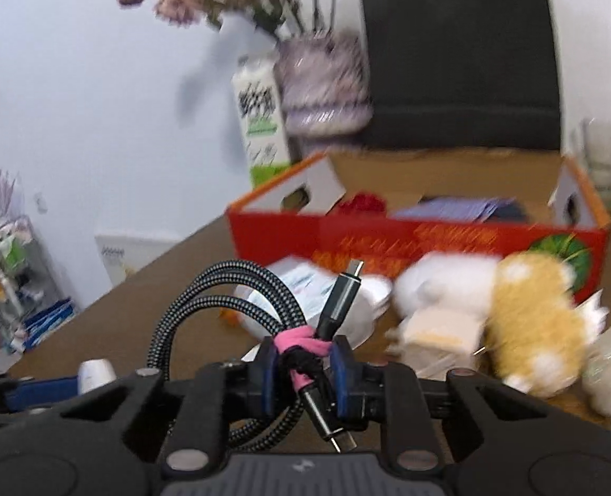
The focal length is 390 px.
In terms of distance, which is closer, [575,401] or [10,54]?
[575,401]

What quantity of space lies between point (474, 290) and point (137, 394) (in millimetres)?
206

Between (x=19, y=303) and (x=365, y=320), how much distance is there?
5.717 ft

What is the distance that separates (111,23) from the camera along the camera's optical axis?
0.78m

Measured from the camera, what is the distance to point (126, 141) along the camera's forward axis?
921 mm

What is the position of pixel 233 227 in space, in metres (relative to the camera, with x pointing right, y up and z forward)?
(-0.069, 0.020, 0.370)

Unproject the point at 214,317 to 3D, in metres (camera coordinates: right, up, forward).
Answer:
(-0.080, -0.062, 0.337)

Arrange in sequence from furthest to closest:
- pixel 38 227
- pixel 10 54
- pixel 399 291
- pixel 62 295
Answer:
pixel 62 295
pixel 38 227
pixel 10 54
pixel 399 291

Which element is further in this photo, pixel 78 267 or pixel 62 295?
pixel 62 295

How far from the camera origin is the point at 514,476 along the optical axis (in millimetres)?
47

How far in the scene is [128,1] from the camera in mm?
483

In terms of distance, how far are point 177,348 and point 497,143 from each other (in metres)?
0.43

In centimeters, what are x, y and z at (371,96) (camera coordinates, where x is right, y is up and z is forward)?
(8.8, 20.4, 49.5)

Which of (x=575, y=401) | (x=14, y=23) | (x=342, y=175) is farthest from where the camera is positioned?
(x=14, y=23)

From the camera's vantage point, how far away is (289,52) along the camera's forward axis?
1.650 ft

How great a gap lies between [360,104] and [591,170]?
1.096ft

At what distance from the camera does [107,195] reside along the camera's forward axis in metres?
1.06

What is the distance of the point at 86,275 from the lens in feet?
4.43

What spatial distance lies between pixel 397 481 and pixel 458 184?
18.75 inches

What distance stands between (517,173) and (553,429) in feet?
1.47

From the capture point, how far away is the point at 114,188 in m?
1.03

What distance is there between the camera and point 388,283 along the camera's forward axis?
1.023ft

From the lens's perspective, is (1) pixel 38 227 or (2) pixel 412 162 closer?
(2) pixel 412 162
